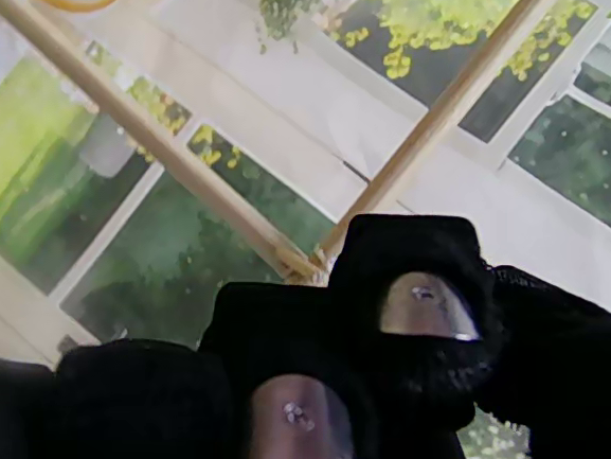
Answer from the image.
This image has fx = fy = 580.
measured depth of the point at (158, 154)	29.9 cm.
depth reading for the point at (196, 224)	50.6 cm.
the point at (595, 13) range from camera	55.2 cm.
